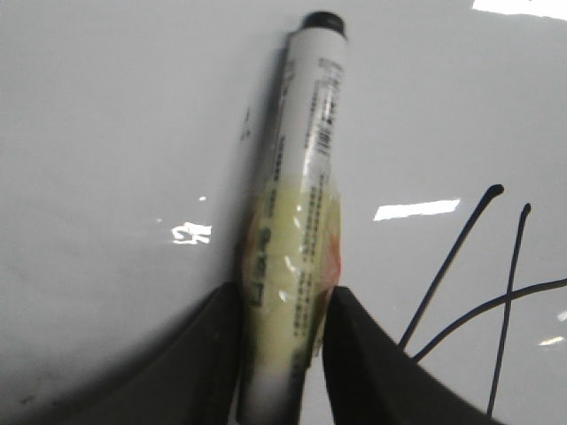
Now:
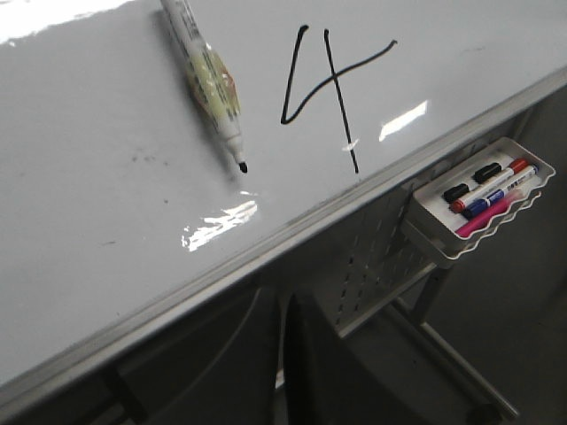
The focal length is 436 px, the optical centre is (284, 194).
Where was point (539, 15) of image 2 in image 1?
out of view
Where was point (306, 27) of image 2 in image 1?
[500, 189]
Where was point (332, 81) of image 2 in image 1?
[502, 304]
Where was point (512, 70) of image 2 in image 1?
out of view
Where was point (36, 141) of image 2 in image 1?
out of view
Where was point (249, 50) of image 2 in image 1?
[385, 201]
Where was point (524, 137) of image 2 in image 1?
out of view
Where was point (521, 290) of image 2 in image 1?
out of view
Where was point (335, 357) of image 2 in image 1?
on the gripper
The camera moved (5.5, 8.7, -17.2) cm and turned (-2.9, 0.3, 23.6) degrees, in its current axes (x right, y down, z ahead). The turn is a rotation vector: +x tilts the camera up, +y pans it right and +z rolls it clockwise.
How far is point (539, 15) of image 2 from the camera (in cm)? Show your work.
Same point in image 1: out of view, so can't triangulate
Estimated depth: about 46.1 cm
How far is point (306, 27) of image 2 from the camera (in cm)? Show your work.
Same point in image 1: (500, 189)
Lens distortion: small
Corrected for the turn = (500, 189) rotated by (2.9, -0.3, -23.6) degrees = (474, 81)
Disparity in x = 474 - 306 = 168 px
Pixels from centre = 474 - 284 = 190 px
Depth = (focal length * move right - pixels from centre * move ahead) / disparity = (436 * 5.5 - 190 * (-17.2)) / 168 = (2398 - (-3268)) / 168 = 5666 / 168 = 33.7 cm
